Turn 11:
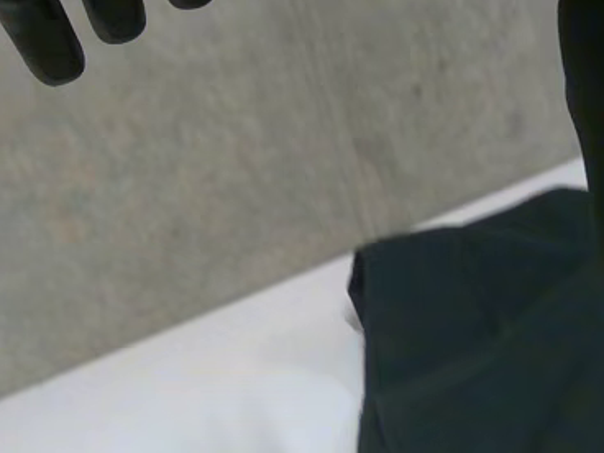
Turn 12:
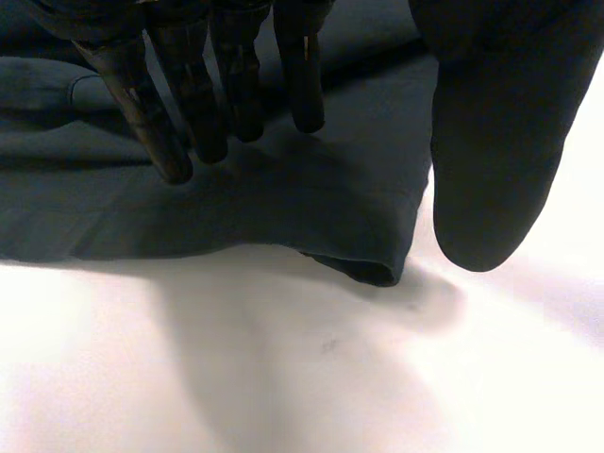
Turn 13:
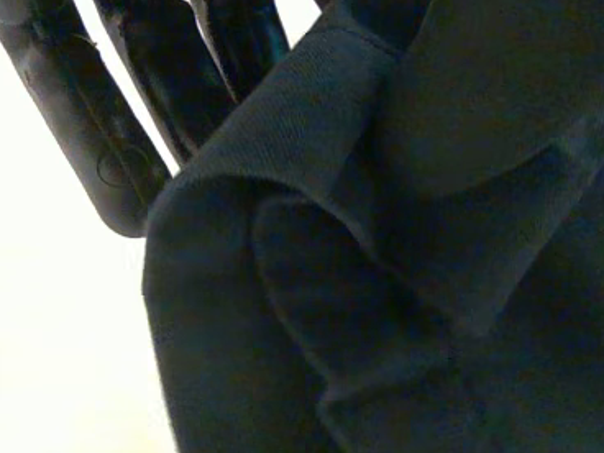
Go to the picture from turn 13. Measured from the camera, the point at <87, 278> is 75.7 cm away.
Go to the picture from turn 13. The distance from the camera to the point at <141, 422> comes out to 72.7 cm.
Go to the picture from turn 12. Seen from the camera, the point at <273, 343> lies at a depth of 28.4 cm.
